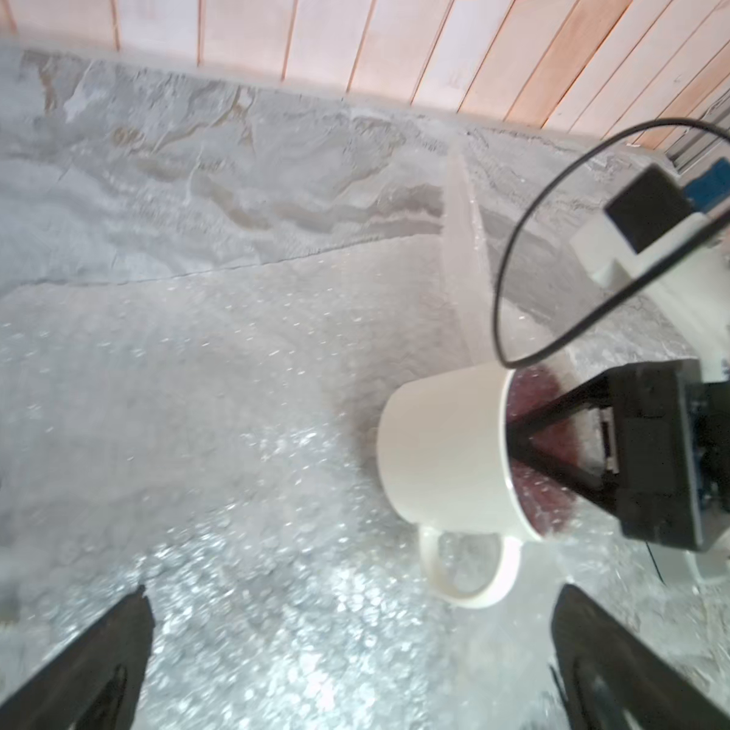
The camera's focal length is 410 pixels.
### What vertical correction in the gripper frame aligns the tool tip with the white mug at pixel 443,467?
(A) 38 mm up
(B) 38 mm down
(B) 38 mm down

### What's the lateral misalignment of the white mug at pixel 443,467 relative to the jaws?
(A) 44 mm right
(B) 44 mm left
(A) 44 mm right

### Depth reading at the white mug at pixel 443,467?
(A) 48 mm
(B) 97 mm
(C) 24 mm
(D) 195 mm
(D) 195 mm

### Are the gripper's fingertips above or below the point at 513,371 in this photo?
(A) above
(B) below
(B) below

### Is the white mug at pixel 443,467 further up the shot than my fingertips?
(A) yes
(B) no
(A) yes

